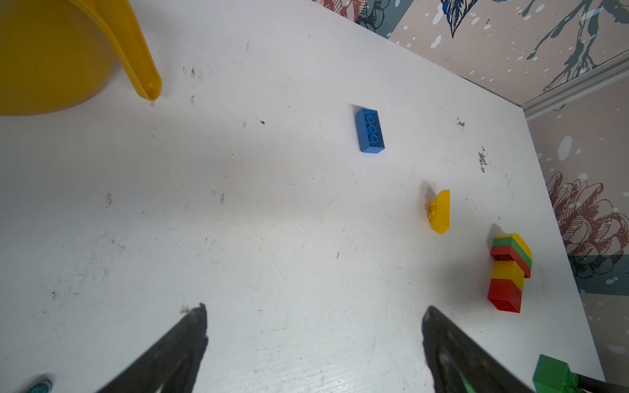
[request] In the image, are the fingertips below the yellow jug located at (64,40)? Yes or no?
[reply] yes
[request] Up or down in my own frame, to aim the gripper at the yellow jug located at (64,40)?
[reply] up
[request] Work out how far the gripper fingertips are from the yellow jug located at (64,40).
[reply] 0.246 m
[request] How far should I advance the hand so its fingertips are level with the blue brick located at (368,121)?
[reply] 0.297 m
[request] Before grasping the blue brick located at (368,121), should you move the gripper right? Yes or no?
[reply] yes
